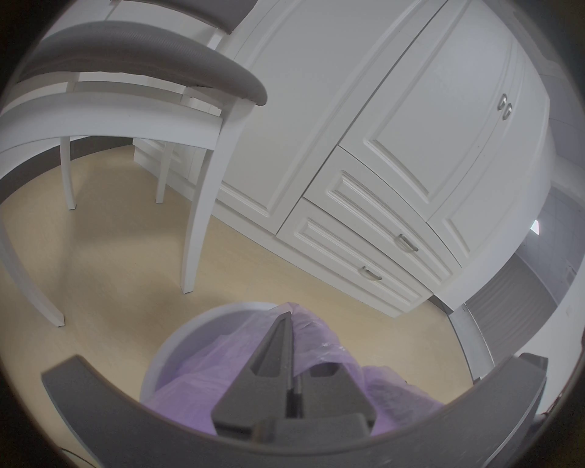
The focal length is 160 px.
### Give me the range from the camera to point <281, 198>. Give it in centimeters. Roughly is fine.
50 cm

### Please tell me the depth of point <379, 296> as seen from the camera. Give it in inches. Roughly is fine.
25 in

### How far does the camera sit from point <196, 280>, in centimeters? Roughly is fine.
37 cm

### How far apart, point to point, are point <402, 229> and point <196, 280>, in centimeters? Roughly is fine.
65 cm

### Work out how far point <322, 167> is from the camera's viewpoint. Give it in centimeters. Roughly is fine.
43 cm

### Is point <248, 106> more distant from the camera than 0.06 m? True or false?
true

